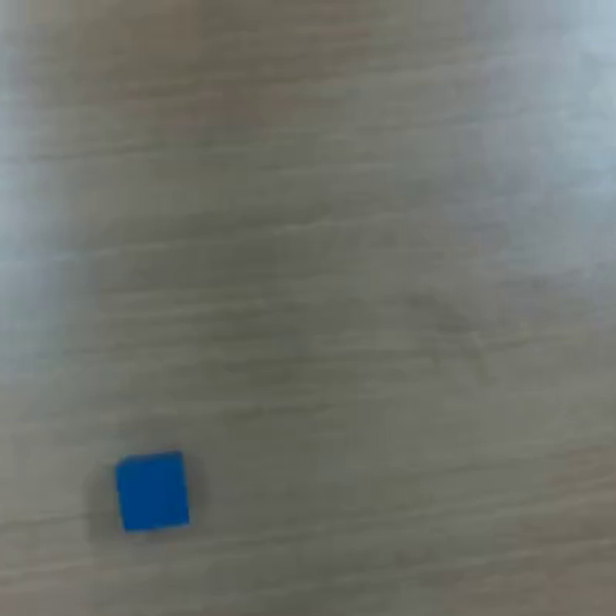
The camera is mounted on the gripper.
The physical width of the blue cube comes out to 26 millimeters.
